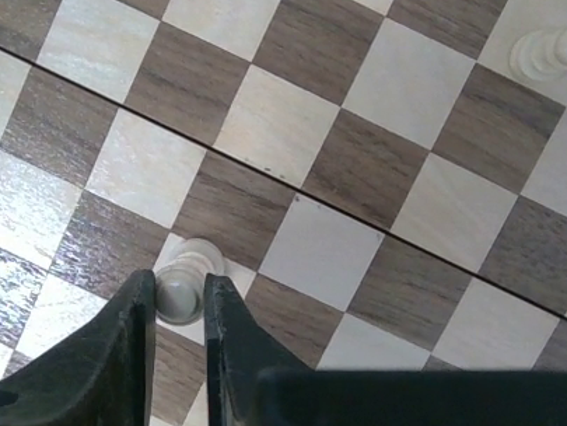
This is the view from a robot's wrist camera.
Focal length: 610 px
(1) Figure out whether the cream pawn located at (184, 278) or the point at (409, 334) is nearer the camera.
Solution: cream pawn located at (184, 278)
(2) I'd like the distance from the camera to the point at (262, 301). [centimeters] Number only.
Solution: 19.6
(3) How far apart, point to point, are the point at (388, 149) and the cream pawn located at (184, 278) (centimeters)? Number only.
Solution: 8.4
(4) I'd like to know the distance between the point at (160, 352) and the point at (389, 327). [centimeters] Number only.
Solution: 7.5
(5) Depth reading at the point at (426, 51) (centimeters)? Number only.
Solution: 19.1
